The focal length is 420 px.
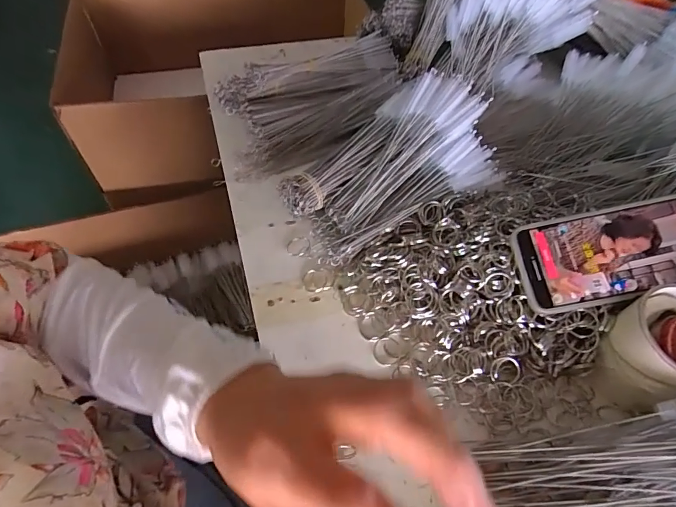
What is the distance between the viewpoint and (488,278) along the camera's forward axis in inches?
14.92

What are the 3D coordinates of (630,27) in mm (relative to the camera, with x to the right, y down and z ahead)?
(365, -282, 522)

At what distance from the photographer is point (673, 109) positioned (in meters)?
0.434

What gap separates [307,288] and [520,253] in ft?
0.646

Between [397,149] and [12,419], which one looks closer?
[12,419]

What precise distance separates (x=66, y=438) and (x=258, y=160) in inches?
13.49

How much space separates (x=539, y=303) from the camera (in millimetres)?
353

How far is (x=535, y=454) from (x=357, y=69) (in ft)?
1.602

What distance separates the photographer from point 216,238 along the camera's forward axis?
90.1 centimetres

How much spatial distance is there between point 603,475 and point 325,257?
279 millimetres

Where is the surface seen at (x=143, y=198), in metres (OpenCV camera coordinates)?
(-0.392, -0.111, 0.840)

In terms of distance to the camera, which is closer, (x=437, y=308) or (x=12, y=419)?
(x=12, y=419)

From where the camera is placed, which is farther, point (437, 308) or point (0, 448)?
point (437, 308)

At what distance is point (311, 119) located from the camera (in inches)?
20.24

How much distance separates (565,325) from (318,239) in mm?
240

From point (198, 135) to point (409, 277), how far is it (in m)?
0.518

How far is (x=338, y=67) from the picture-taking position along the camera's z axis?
0.564m

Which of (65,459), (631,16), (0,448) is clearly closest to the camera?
(0,448)

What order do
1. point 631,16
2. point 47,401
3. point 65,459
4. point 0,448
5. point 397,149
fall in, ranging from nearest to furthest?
point 0,448 → point 65,459 → point 47,401 → point 397,149 → point 631,16

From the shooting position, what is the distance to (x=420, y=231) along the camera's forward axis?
1.401 feet

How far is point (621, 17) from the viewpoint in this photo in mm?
521

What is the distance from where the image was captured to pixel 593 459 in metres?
0.288

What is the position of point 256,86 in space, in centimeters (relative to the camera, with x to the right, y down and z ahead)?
(-10.5, -21.4, 53.4)
